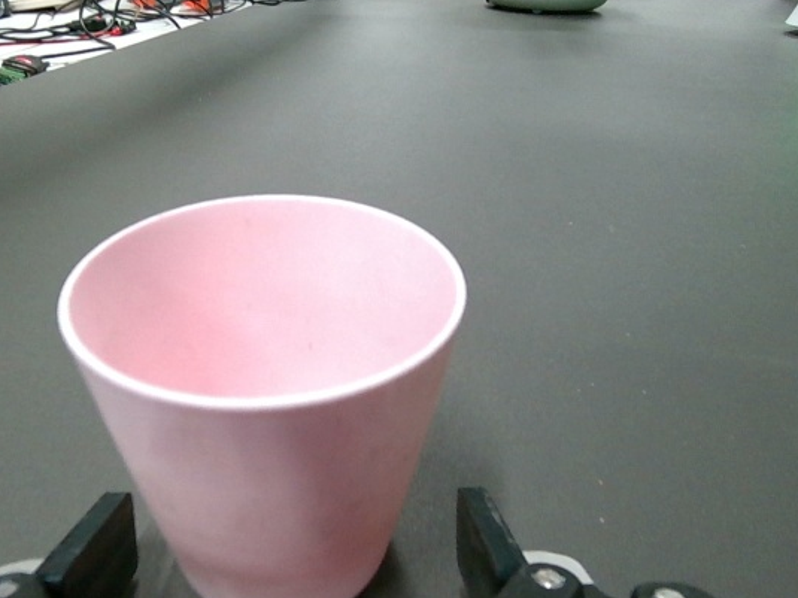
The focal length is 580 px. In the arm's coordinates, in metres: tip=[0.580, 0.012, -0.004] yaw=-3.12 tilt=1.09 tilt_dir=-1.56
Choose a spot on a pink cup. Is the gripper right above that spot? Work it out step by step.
Pink cup: at (257, 339)
Where the gripper would land: (299, 530)
Gap right in the picture: about -0.010 m
Gap up in the picture: about 0.020 m
Picture right, in the arm's axes = (cos(yaw), sin(yaw)) = (cos(-3.12), sin(-3.12)) = (-1.000, -0.022)
Picture up, in the arm's axes = (-sin(yaw), cos(yaw)) = (0.022, -1.000)
Move = gap right * picture right + gap up * picture up = -0.010 * (-1.000, -0.022) + 0.020 * (0.022, -1.000) = (0.010, -0.020) m
Goal = tip + move = (0.580, 0.012) + (0.010, -0.020) = (0.590, -0.008) m
Distance to move = sqrt(0.010^2 + (-0.020)^2) = 0.022 m
Lined up (within 0.02 m)? 0.022 >= 0.02, so no
